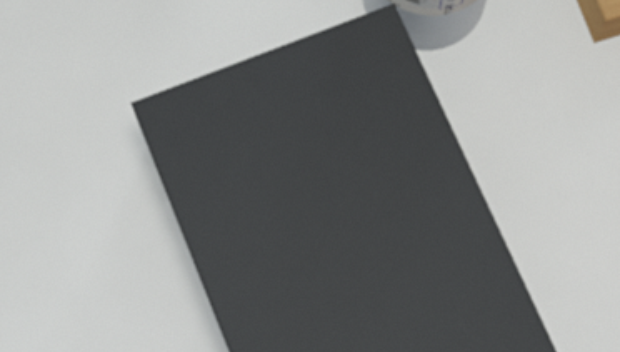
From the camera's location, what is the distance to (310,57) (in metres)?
0.541

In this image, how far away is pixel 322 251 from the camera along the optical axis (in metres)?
0.516

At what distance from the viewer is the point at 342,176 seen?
52.5 centimetres

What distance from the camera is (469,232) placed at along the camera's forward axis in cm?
51.7

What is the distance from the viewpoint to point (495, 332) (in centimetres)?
50.5

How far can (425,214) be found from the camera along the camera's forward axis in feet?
1.706

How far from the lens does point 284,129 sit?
531 mm

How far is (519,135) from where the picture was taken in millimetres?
592
